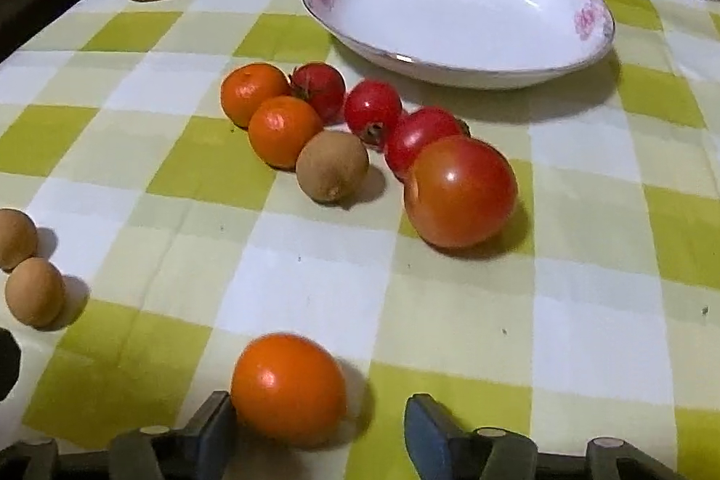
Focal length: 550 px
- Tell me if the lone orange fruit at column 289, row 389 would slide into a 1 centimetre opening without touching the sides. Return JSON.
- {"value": false}
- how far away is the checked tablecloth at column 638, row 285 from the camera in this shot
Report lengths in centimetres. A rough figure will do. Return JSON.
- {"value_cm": 19}
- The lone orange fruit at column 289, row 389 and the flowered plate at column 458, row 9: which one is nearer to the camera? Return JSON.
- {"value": "lone orange fruit"}
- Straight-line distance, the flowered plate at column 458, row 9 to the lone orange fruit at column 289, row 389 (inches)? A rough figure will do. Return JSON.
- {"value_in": 11}
